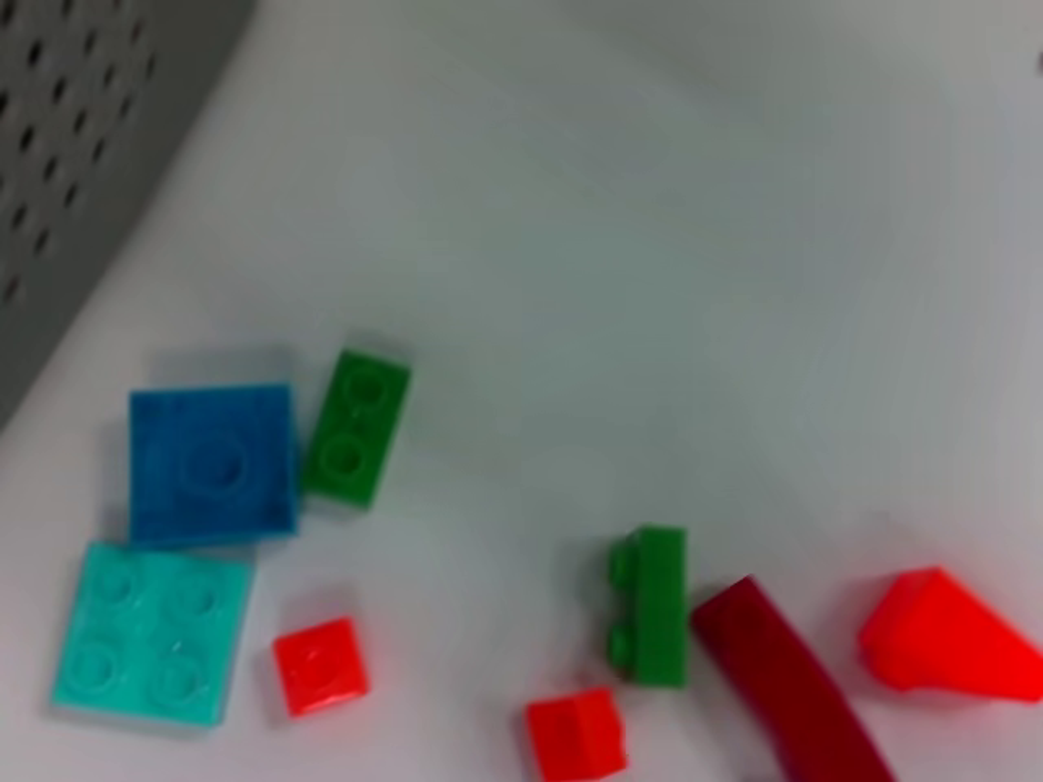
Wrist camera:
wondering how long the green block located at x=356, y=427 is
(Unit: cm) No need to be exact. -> 3
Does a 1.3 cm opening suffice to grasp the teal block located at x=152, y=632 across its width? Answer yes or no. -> No.
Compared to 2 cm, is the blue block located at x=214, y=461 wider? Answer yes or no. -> Yes.
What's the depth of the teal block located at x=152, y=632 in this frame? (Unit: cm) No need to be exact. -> 19
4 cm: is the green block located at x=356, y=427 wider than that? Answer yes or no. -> No.
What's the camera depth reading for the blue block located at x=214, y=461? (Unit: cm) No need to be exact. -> 20
